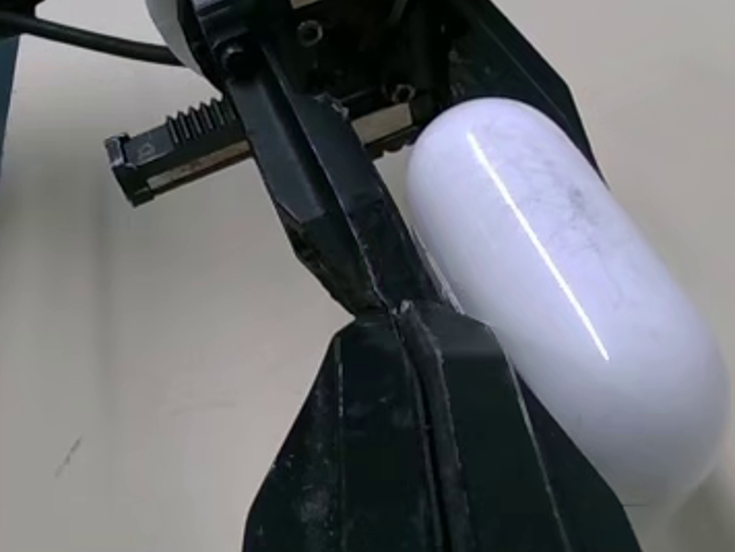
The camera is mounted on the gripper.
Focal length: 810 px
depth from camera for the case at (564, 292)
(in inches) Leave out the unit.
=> 3.4
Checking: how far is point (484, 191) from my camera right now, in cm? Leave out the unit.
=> 10.0
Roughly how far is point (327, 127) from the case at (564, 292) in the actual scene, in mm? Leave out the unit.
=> 50
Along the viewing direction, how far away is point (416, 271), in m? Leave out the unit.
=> 0.097
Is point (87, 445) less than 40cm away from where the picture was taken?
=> yep
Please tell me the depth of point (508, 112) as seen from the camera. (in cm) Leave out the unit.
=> 11.3
